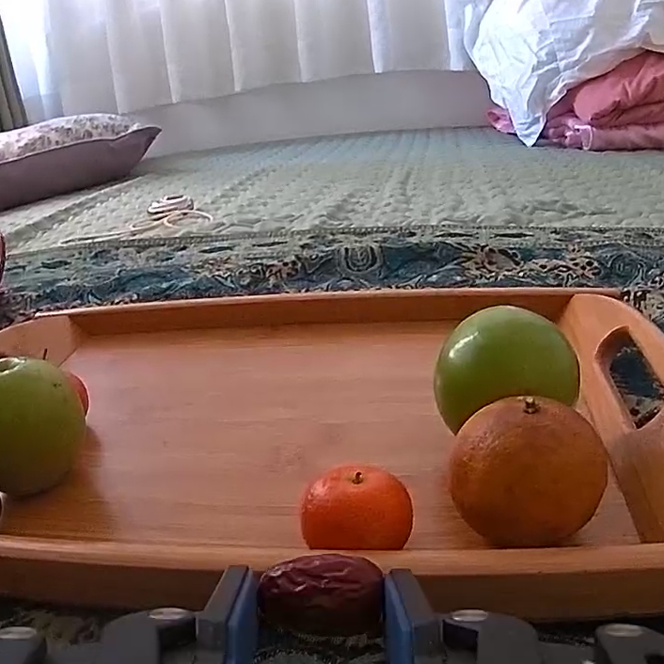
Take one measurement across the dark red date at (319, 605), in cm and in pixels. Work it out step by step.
Real size ~ 1.6 cm
Edge pixels: (318, 636), (323, 553)
Apparent size = sqrt((323 - 318)**2 + (636 - 553)**2) = 83 px
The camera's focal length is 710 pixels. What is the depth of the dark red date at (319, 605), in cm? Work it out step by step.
Distance from the camera = focal length * real size / apparent size = 710 * 1.6 / 83 = 13.7 cm
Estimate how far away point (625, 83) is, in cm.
114.3
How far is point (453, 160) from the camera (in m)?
1.121
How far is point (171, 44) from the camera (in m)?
1.578
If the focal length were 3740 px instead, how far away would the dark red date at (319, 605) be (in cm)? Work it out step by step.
Distance from the camera = focal length * real size / apparent size = 3740 * 1.6 / 83 = 72.1 cm
